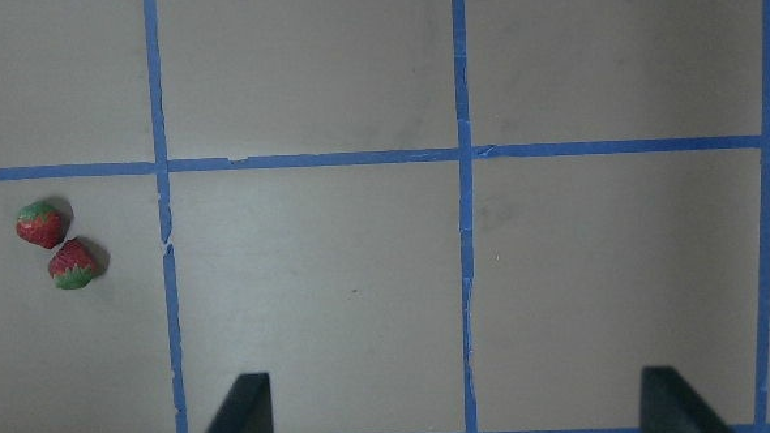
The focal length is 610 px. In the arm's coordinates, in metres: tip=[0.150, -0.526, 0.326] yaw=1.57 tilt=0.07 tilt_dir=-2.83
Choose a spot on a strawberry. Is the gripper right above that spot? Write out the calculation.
Strawberry: at (41, 228)
Going straight down, the gripper lands at: (435, 224)
Offset right in the image: about -0.306 m
Offset up in the image: about 0.007 m
Image right, in the arm's axes = (cos(yaw), sin(yaw)) = (cos(1.57), sin(1.57)) = (0.001, 1.000)
Image up, in the arm's axes = (-sin(yaw), cos(yaw)) = (-1.000, 0.001)
Move = offset right * image right + offset up * image up = -0.306 * (0.001, 1.000) + 0.007 * (-1.000, 0.001) = (-0.007, -0.306) m
New position = tip + move = (0.150, -0.526) + (-0.007, -0.306) = (0.143, -0.832) m
Distance to move = sqrt((-0.007)^2 + (-0.306)^2) = 0.306 m
Lined up (within 0.02 m)? 0.306 >= 0.02, so no
